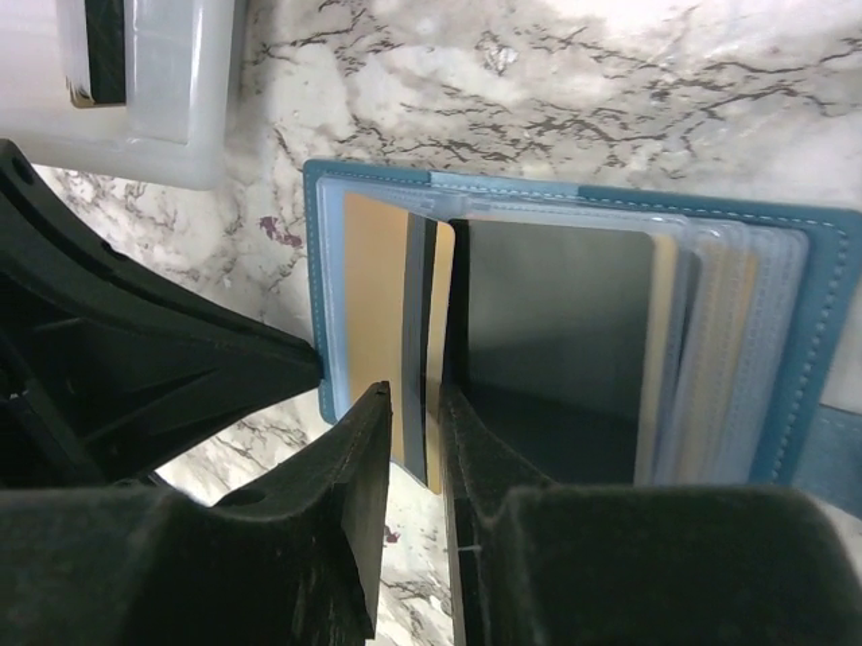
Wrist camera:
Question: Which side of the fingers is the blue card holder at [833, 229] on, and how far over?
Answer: Right by 8.3 cm

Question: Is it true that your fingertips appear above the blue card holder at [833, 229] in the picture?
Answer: No

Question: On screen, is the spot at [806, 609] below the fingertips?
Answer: Yes

